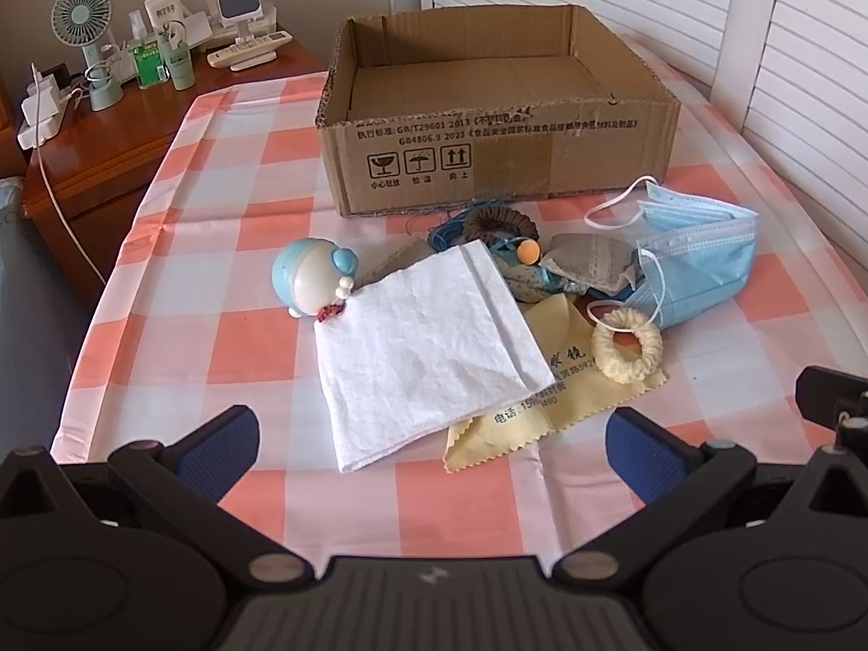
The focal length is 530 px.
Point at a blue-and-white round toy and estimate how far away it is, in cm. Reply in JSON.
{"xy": [314, 274], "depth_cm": 29.3}
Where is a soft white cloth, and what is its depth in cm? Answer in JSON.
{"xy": [429, 348], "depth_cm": 26.9}
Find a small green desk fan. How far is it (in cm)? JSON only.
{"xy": [80, 16], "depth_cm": 60.8}
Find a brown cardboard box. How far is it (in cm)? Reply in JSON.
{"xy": [584, 106], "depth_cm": 32.9}
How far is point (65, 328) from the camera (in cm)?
60.7
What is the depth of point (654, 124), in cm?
34.2
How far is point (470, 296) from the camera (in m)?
0.280
